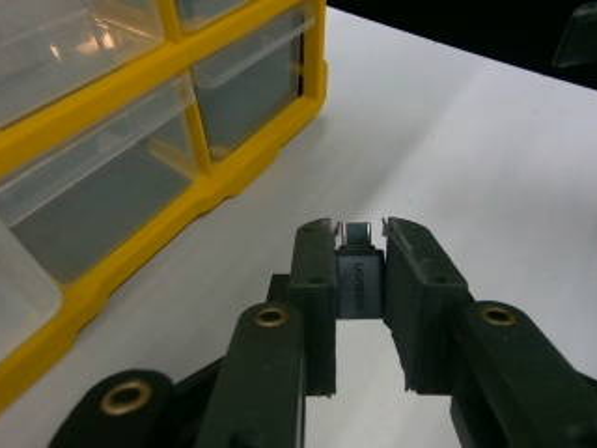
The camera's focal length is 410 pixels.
The direct distance between the surface at column 596, row 230 and the surface at column 430, row 215 works out to 12.6 centimeters.
The surface at column 430, row 215 has a depth from the camera of 29.7 centimeters.
Between the surface at column 577, row 25 and the surface at column 499, row 185, the object deeper in the scene is the surface at column 499, row 185.
Of the surface at column 124, row 176 and the surface at column 347, row 120, nearest the camera position is the surface at column 124, row 176.
The surface at column 596, row 230 sits 28.7 centimeters from the camera.
The distance from the camera to the surface at column 90, row 243 comes out to 23.5 centimeters.
